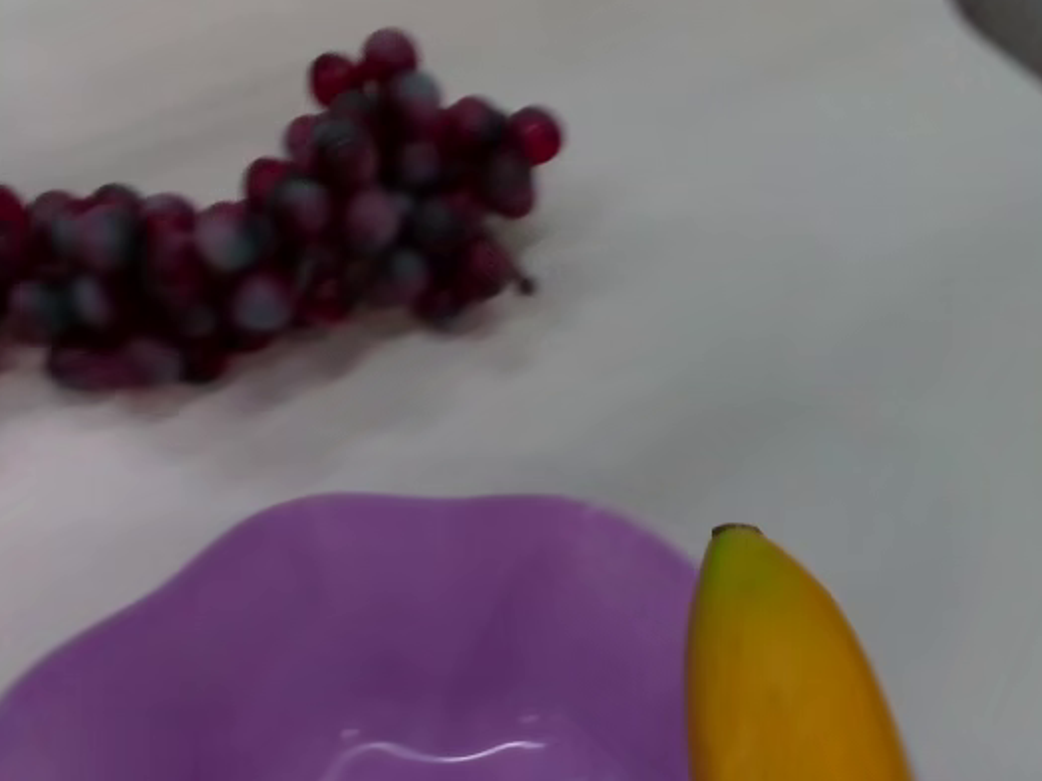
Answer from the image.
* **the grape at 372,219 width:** 17 mm
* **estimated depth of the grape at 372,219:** 342 mm
